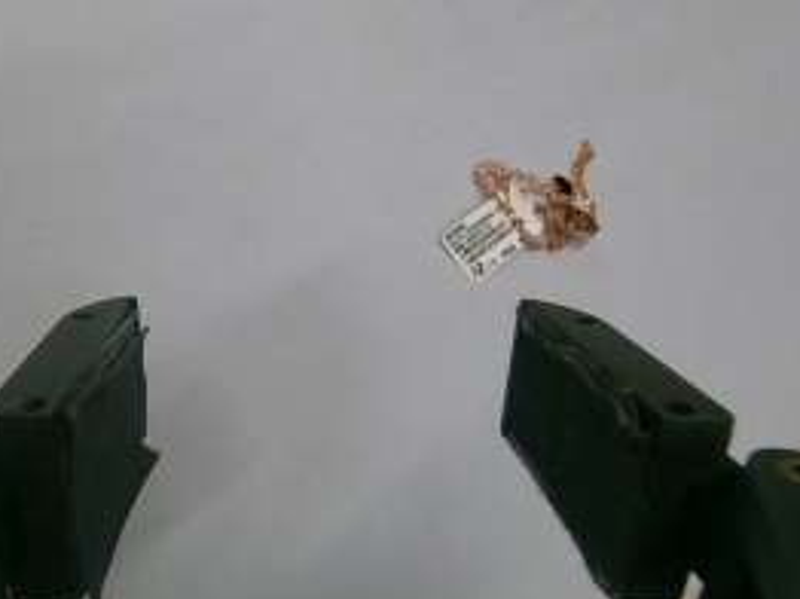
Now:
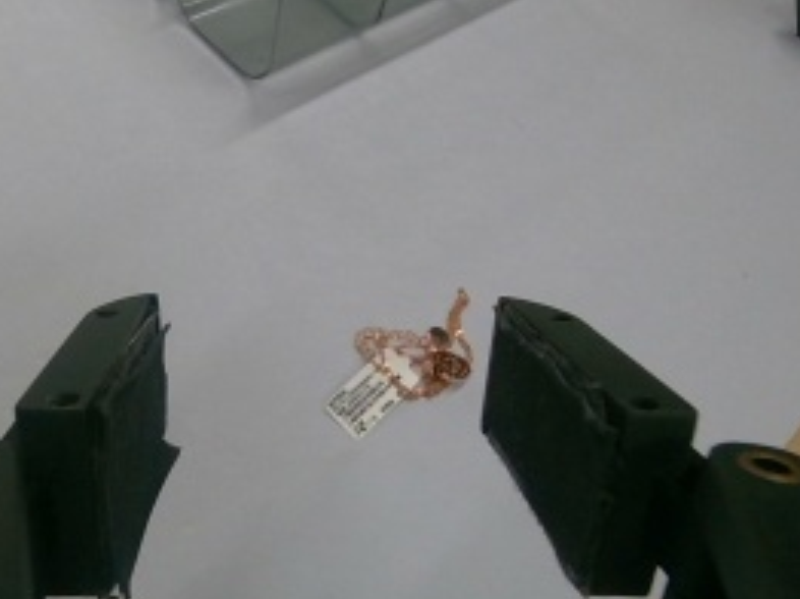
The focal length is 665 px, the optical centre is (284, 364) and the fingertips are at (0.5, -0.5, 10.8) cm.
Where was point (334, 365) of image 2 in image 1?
[450, 198]
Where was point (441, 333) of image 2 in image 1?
[565, 183]
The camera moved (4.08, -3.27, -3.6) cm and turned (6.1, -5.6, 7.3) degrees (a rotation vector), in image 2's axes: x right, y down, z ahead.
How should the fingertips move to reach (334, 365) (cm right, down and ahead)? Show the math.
In image 1: (450, 198)
Lens distortion: small
With the camera's turn undone = (450, 198) rotated by (-6.1, 5.6, -7.3) degrees = (498, 244)
Disparity in x = 498 - 334 = 164 px
Pixels from centre = 498 - 284 = 214 px
Depth = (focal length × move right - pixels from centre × move ahead) / disparity = (665 × 4.08 - 214 × (-3.6)) / 164 = (2713.2 - (-770.4)) / 164 = 3483.6 / 164 = 21.2 cm
Right of the camera = (x - centre x) × depth / focal length = (334 - 284) × 21.2 / 665 = 1.6 cm
Down from the camera = (y - centre y) × depth / focal length = (365 - 364) × 21.2 / 665 = 0.0 cm
From the fingertips = (right, down, depth) - fingertips = (1.6, 0.0, 21.2) - (0.5, -0.5, 10.8) = (1.1, 0.5, 10.4) cm
Between the fingers? no
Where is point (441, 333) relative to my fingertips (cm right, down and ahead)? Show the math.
In image 1: (565, 183)
Lens distortion: small
With the camera's turn undone = (565, 183) rotated by (-6.1, 5.6, -7.3) degrees = (614, 212)
Disparity in x = 614 - 441 = 173 px
Pixels from centre = 614 - 284 = 330 px
Depth = (focal length × move right - pixels from centre × move ahead) / disparity = (665 × 4.08 - 330 × (-3.6)) / 173 = (2713.2 - (-1188)) / 173 = 3901.2 / 173 = 22.6 cm
Right of the camera = (x - centre x) × depth / focal length = (441 - 284) × 22.6 / 665 = 5.3 cm
Down from the camera = (y - centre y) × depth / focal length = (333 - 364) × 22.6 / 665 = -1.1 cm
From the fingertips = (right, down, depth) - fingertips = (5.3, -1.1, 22.6) - (0.5, -0.5, 10.8) = (4.8, -0.6, 11.8) cm
Between the fingers? no
